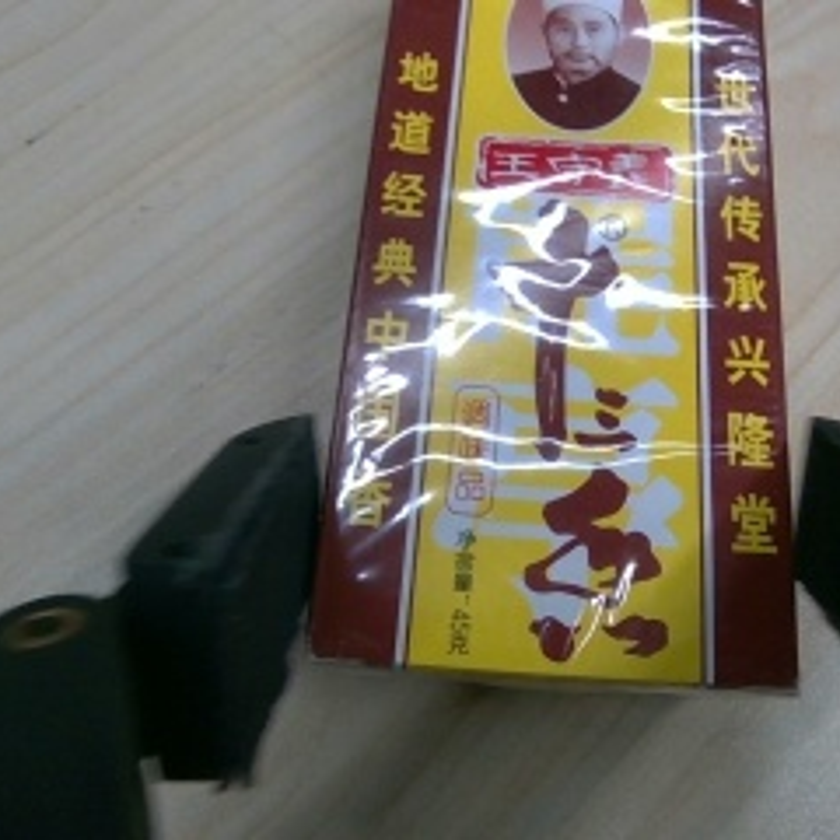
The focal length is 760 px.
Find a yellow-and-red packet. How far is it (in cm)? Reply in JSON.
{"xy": [558, 523], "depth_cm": 9.5}
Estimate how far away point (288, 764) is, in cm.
10.9
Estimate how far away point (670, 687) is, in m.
0.093
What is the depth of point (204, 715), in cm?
6.6
